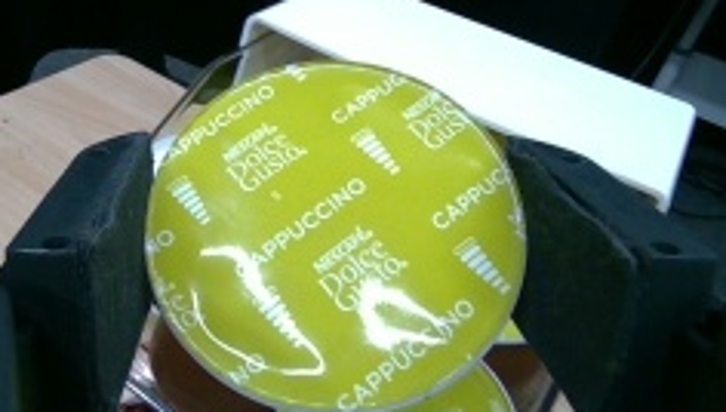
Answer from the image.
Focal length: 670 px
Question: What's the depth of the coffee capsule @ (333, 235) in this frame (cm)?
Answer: 8.1 cm.

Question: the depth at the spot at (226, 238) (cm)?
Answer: 8.0 cm.

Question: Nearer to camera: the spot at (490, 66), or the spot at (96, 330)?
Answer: The spot at (96, 330).

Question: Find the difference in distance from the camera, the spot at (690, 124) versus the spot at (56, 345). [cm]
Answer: 15.2 cm.

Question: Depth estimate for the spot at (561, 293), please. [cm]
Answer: 8.5 cm.

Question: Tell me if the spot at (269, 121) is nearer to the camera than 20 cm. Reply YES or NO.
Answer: YES.

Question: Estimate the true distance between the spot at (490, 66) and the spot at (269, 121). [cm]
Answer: 15.0 cm.

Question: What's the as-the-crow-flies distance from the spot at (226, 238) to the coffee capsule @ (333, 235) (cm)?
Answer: 1.3 cm.

